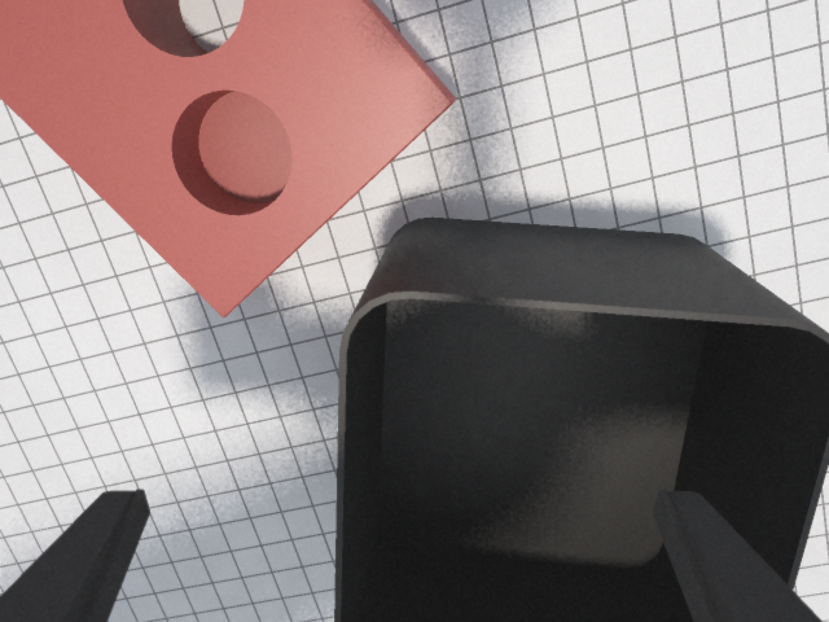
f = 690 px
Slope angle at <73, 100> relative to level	0°
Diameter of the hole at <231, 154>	3.1 centimetres
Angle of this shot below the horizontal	71°
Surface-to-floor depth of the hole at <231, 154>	1.8 centimetres
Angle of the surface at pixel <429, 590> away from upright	0°
